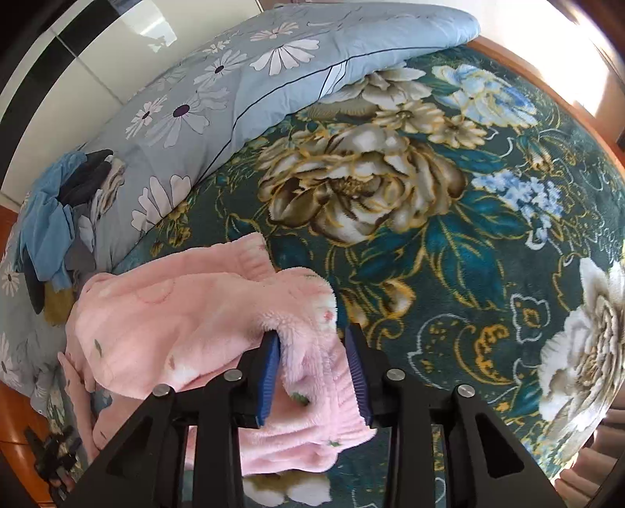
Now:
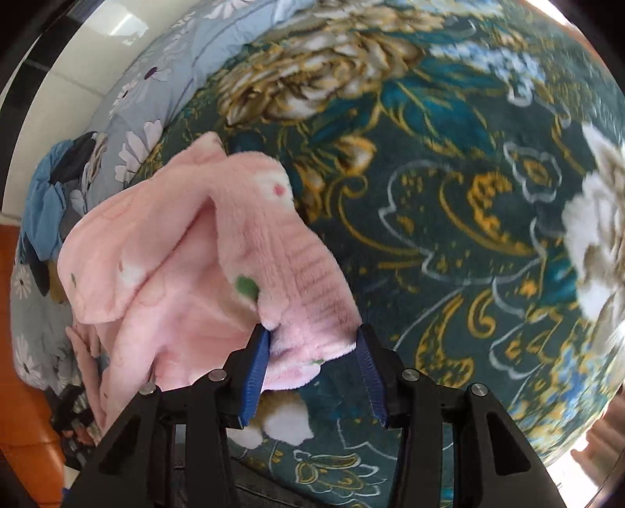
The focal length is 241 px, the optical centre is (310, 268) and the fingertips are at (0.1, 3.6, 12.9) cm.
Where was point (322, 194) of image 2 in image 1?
[365, 331]
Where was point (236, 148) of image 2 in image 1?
[280, 255]
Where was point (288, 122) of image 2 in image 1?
[337, 242]
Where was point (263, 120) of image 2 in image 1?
[310, 230]
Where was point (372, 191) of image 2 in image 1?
[406, 335]
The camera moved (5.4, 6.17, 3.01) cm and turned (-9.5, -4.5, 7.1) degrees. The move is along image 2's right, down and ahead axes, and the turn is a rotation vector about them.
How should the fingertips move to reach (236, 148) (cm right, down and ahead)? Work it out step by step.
In image 1: (280, 255)
Lens distortion: too large to triangulate
Depth: about 19.7 cm
Right of the camera: about -6.9 cm
Down from the camera: about -11.2 cm
Offset = (right, down, depth) - fingertips = (-6.9, -11.2, 19.7) - (0.1, 3.6, 12.9) = (-7.0, -14.8, 6.8) cm
Between the fingers? no
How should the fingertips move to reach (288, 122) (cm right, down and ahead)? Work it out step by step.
In image 1: (337, 242)
Lens distortion: too large to triangulate
Depth: about 17.5 cm
Right of the camera: about -1.9 cm
Down from the camera: about -12.3 cm
Offset = (right, down, depth) - fingertips = (-1.9, -12.3, 17.5) - (0.1, 3.6, 12.9) = (-2.0, -15.9, 4.6) cm
Between the fingers? no
